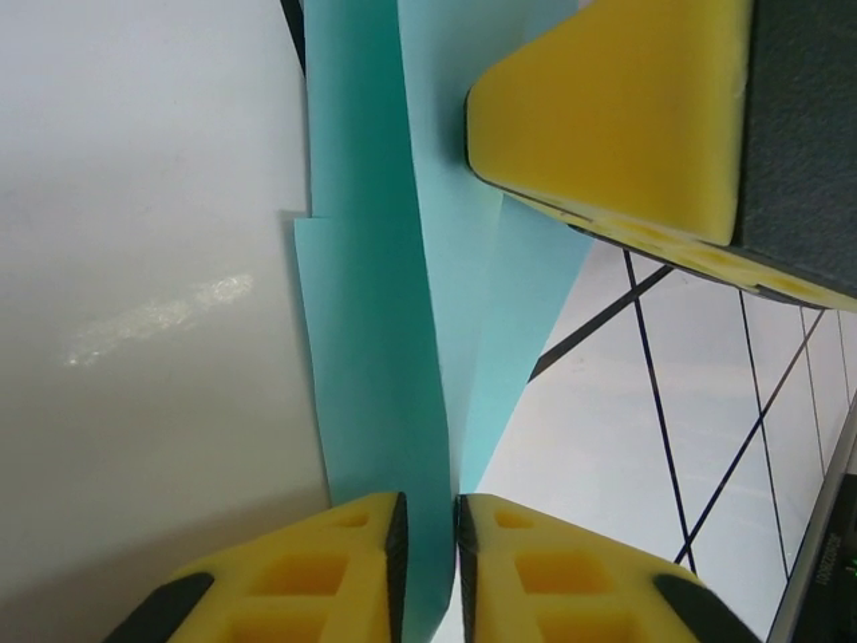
On the wrist camera, does the arm need to shift up or down to be pointed dead at the teal-blue paper at <368, 335>?
=> Up.
Need the left-right offset of the teal-blue paper at <368, 335> wrt the fingertips. No need to be exact.
=> Left 1 centimetre.
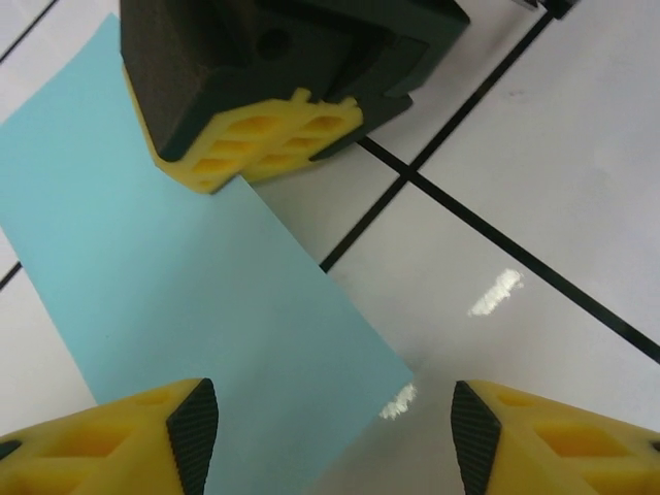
Need the left-right offset of the sheet at <187, 290> wrt the fingertips. No need to be exact.
=> Left 5 centimetres.
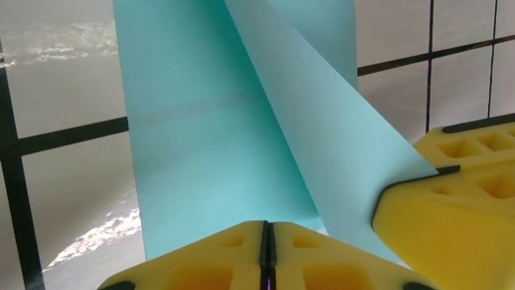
Need the left-right offset of the sheet at <196, 104> wrt the fingertips. No need to be exact.
=> Left 2 centimetres.
